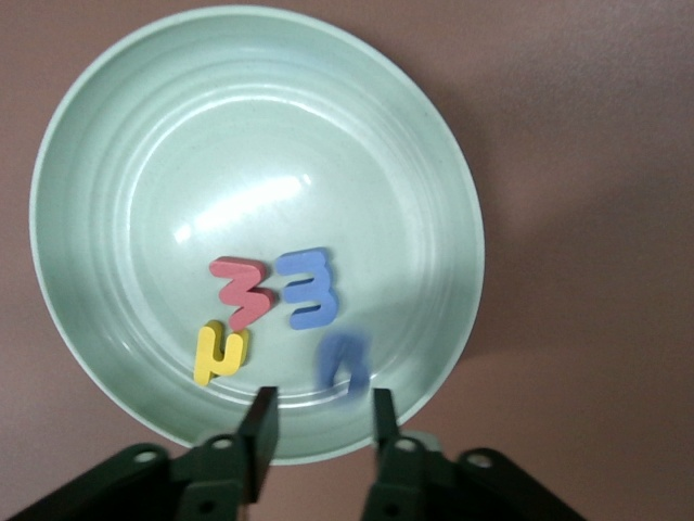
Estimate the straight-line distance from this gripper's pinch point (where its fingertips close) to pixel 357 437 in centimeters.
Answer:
4.1

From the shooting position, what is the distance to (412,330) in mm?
194

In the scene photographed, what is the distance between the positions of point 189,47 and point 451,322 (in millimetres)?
157

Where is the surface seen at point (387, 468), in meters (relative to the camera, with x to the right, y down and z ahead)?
(0.009, 0.051, 0.105)

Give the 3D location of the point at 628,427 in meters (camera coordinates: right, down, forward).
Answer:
(0.139, 0.081, 0.208)

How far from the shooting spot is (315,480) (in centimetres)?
23.6

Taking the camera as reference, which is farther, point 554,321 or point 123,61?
point 554,321

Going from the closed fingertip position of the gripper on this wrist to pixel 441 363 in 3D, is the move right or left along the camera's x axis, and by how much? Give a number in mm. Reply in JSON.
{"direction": "right", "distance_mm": 50}

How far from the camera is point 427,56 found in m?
0.178

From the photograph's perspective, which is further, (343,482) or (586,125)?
(343,482)

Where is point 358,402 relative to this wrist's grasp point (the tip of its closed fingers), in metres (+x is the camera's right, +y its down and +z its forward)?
(0.014, 0.004, 0.040)

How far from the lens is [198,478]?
9.7 cm

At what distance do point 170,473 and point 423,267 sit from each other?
0.125 m

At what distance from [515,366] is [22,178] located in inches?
10.42

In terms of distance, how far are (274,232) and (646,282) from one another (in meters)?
0.173

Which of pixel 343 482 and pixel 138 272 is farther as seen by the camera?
pixel 343 482

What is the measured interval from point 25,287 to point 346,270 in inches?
6.95

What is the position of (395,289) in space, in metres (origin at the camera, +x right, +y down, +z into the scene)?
(0.021, 0.011, 0.197)

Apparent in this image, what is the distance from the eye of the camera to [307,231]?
0.645 feet

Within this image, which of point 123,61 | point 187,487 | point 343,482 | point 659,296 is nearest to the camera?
point 187,487

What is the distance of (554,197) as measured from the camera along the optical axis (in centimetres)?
18.6

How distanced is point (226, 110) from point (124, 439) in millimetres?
195

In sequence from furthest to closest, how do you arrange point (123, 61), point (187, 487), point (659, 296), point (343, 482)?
point (343, 482)
point (659, 296)
point (123, 61)
point (187, 487)

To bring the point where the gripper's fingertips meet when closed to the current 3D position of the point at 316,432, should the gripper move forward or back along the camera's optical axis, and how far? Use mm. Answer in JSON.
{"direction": "forward", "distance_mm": 43}

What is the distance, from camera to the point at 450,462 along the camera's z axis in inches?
4.61

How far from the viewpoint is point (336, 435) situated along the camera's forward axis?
0.203 m

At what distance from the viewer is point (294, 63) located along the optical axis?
17.0 centimetres
